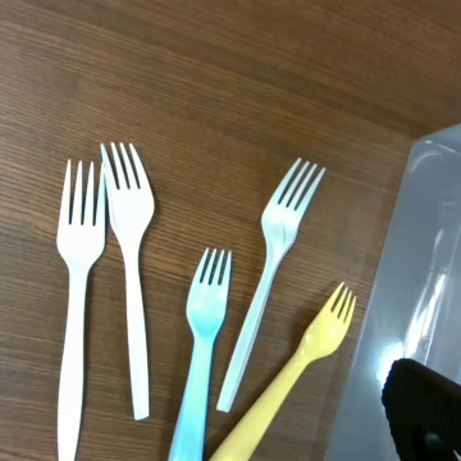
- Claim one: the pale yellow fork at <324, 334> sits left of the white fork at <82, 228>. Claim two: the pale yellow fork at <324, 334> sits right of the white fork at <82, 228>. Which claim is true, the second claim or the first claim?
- the second claim
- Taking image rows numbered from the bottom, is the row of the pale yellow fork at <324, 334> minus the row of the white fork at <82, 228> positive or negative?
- negative
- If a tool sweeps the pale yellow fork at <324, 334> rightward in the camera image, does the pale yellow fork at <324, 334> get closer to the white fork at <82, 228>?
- no
